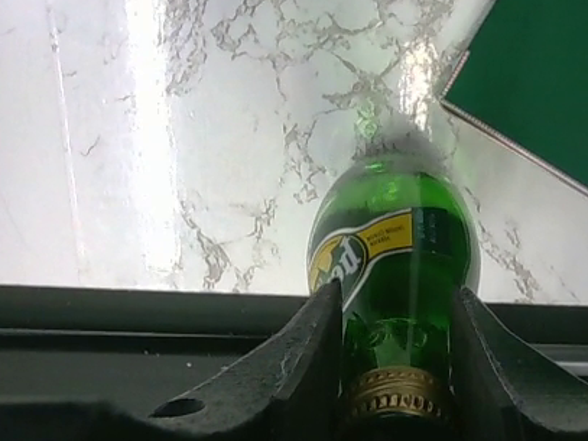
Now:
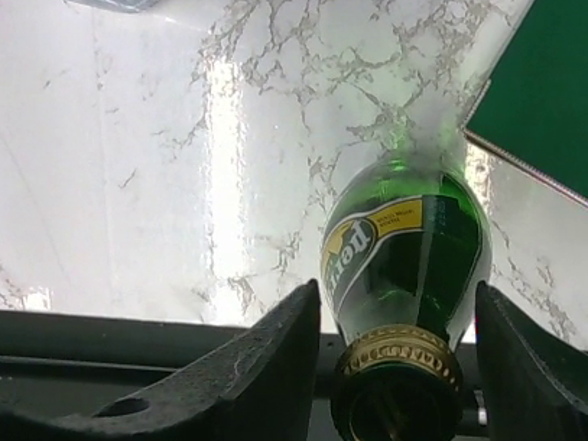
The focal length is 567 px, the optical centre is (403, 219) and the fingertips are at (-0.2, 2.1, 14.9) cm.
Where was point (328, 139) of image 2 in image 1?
[304, 107]
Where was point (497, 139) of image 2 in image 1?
[475, 111]
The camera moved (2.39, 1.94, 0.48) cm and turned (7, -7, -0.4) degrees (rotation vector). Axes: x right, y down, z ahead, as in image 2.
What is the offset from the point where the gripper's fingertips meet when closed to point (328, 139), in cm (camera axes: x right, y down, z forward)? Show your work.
Same point in image 1: (304, 107)
Lens distortion: small
With the camera's turn undone = (304, 107) rotated by (-7, 7, 0.4) degrees = (376, 178)
Shift in x = 376 - 328 = 48 px
Pixels from centre = 376 - 403 = -27 px
Depth = (focal length * move right - pixels from centre * move ahead) / shift = (567 * 2.39 - (-27) * 0.48) / 48 = (1355.13 - (-12.96)) / 48 = 1368.09 / 48 = 28.5 cm
Right of the camera = (x - centre x) * depth / focal length = (328 - 403) * 28.5 / 567 = -3.8 cm
Down from the camera = (y - centre y) * depth / focal length = (139 - 219) * 28.5 / 567 = -4.0 cm
From the fingertips = (right, down, depth) - fingertips = (-3.8, -4.0, 28.5) - (-0.2, 2.1, 14.9) = (-3.6, -6.1, 13.6) cm
Would closing now pinch that exact spot? no
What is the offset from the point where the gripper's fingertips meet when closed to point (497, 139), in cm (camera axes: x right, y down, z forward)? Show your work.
Same point in image 1: (475, 111)
Lens distortion: small
With the camera's turn undone = (475, 111) rotated by (-7, 7, 0.4) degrees = (546, 181)
Shift in x = 546 - 497 = 49 px
Pixels from centre = 546 - 403 = 143 px
Depth = (focal length * move right - pixels from centre * move ahead) / shift = (567 * 2.39 - 143 * 0.48) / 49 = (1355.13 - 68.64) / 49 = 1286.49 / 49 = 26.3 cm
Right of the camera = (x - centre x) * depth / focal length = (497 - 403) * 26.3 / 567 = 4.4 cm
Down from the camera = (y - centre y) * depth / focal length = (139 - 219) * 26.3 / 567 = -3.7 cm
From the fingertips = (right, down, depth) - fingertips = (4.4, -3.7, 26.3) - (-0.2, 2.1, 14.9) = (4.6, -5.8, 11.4) cm
Would closing now pinch that exact spot? no
